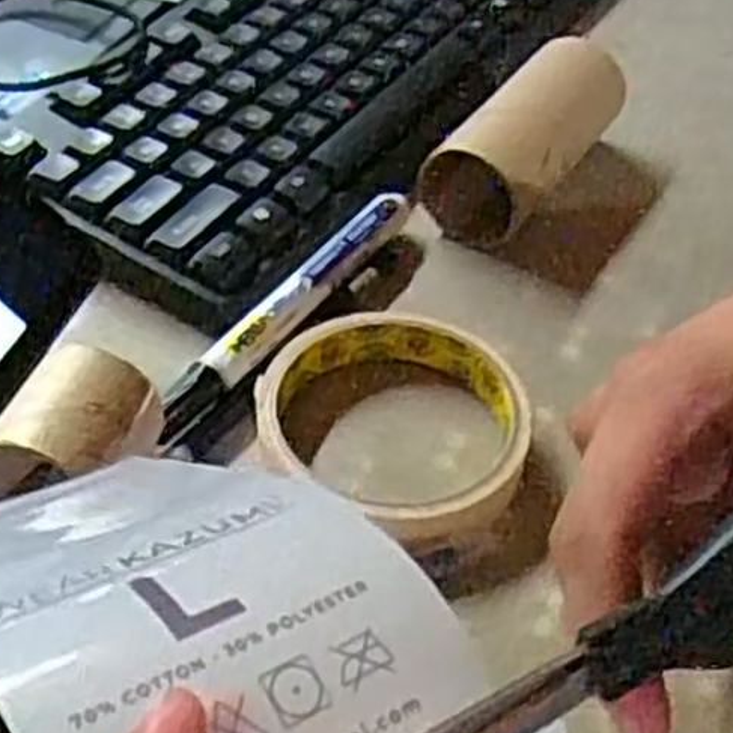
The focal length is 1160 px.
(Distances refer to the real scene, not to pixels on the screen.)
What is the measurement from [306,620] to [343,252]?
0.228 metres

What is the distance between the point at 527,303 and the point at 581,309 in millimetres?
20

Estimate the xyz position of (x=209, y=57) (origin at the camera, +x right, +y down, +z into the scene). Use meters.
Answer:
(-0.066, -0.129, 0.478)

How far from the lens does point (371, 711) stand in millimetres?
203

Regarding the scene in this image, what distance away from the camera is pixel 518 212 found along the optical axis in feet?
1.421

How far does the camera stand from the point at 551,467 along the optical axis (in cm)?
38.1

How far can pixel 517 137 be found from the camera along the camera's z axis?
43.7 cm

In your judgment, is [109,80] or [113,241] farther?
[109,80]

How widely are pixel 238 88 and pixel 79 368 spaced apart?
17.9 centimetres

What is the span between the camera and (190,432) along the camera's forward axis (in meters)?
0.368

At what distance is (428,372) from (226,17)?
0.201 m

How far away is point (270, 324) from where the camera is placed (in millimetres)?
393

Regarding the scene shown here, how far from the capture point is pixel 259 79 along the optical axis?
472mm

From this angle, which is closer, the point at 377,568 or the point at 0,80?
the point at 377,568

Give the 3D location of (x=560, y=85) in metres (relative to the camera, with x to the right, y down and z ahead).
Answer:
(0.078, -0.112, 0.458)

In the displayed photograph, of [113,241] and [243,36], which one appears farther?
[243,36]

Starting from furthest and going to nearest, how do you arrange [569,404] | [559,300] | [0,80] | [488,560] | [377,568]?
[0,80], [559,300], [569,404], [488,560], [377,568]

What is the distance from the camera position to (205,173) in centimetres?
42.9

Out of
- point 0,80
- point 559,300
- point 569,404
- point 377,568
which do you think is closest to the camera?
point 377,568

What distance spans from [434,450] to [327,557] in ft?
0.528

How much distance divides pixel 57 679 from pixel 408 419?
0.680 ft

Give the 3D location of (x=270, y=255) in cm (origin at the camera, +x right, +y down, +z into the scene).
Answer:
(-3.5, -4.0, 41.3)

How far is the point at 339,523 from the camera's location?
0.232 meters
